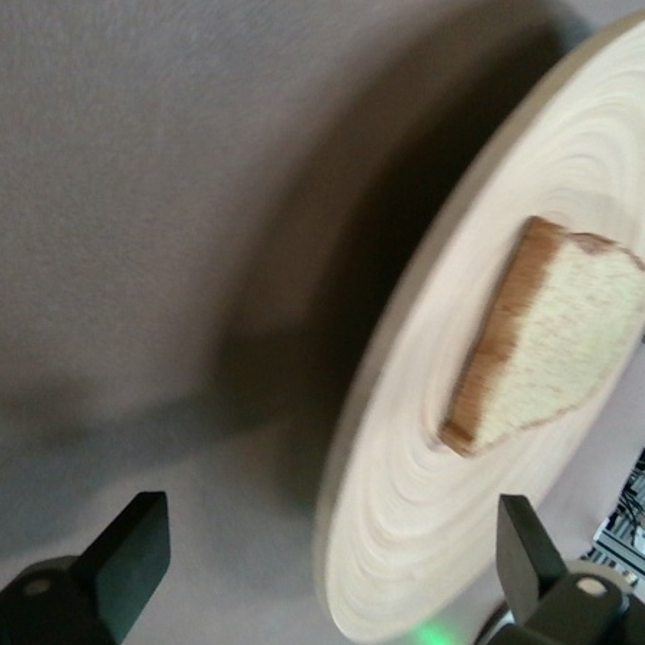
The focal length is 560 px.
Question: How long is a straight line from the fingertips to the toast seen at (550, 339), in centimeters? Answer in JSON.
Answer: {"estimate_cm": 16.0}

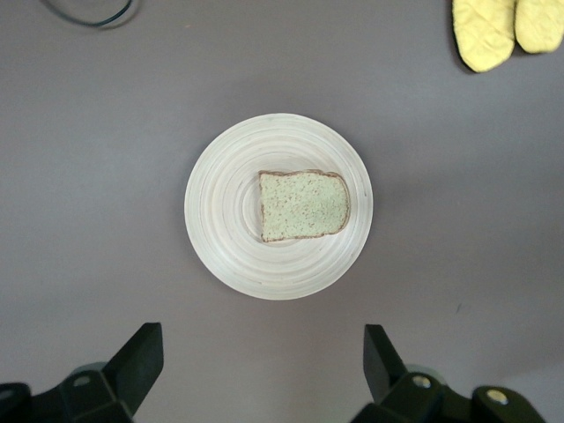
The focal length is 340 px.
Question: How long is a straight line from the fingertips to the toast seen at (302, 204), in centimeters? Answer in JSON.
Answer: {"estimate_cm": 40.7}

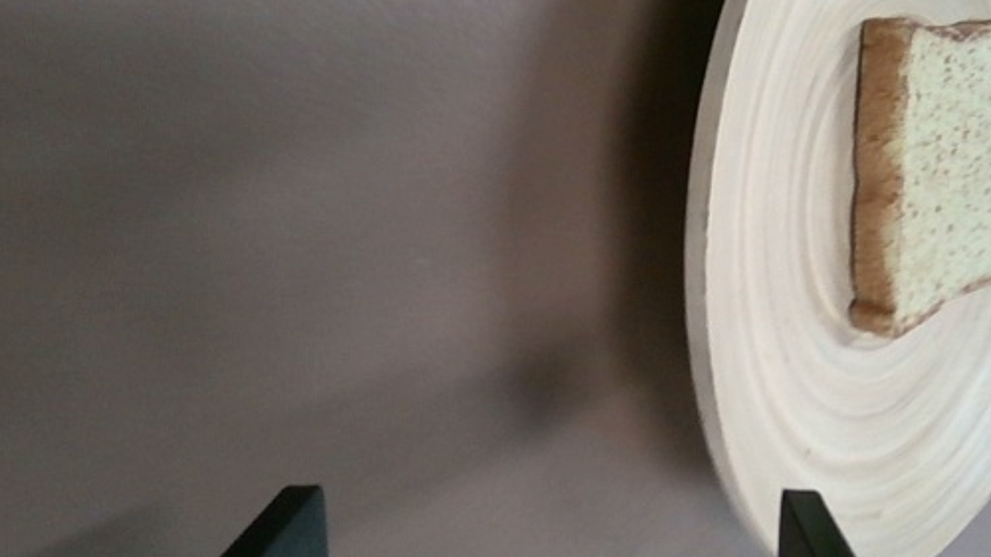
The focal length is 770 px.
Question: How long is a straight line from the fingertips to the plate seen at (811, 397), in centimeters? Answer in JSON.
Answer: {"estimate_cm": 14.0}

